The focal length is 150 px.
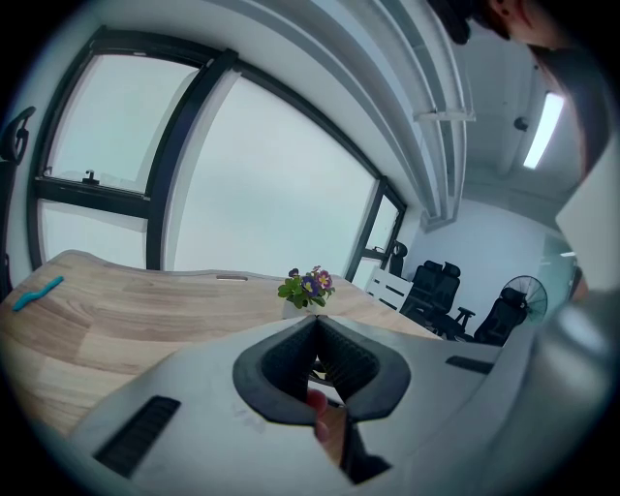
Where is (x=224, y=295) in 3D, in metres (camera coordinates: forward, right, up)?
(0.395, -0.267, -0.154)

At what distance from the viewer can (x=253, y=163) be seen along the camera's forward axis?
0.750m

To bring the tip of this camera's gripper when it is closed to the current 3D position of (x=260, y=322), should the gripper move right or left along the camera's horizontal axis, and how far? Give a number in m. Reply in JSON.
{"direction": "left", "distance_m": 0.146}

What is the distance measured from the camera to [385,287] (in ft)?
3.713

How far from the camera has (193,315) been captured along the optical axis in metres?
0.275

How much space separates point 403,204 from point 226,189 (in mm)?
2236

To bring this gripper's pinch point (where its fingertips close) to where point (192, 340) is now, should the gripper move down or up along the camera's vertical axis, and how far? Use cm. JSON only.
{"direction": "down", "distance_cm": 13.9}

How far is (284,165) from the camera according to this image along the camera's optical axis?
2.819ft

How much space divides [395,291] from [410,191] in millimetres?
1201

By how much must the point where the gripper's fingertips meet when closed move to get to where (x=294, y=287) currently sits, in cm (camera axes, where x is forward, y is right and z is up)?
(25.8, -5.1, -5.4)

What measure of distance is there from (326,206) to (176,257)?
3.630 feet

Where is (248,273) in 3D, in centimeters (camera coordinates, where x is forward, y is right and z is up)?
(58.8, -27.0, -11.9)

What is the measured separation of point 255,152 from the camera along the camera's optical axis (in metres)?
0.732

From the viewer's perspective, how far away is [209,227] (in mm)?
729

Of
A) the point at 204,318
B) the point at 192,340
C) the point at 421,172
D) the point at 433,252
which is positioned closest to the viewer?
the point at 192,340

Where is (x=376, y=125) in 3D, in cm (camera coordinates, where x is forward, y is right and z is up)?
(75.0, 42.3, 79.1)

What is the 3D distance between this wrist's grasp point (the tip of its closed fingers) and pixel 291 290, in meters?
0.272

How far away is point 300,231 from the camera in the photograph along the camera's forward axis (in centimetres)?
110.8

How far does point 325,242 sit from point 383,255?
3.953 feet

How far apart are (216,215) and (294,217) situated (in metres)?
0.518

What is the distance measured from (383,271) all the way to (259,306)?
108.3cm

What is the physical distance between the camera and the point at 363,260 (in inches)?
70.38

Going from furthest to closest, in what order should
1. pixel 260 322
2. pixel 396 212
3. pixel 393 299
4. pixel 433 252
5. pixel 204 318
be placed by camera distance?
pixel 433 252, pixel 396 212, pixel 393 299, pixel 260 322, pixel 204 318

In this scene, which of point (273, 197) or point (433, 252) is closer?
point (273, 197)

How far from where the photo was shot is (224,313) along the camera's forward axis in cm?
33.0

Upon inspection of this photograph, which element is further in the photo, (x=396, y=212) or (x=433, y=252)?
(x=433, y=252)
